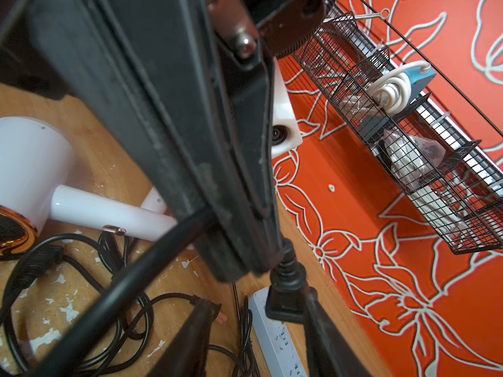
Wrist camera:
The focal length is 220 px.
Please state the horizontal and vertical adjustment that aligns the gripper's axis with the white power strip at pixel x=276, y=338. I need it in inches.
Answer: right 1.0, down 9.9
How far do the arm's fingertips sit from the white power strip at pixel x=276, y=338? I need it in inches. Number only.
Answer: 11.3
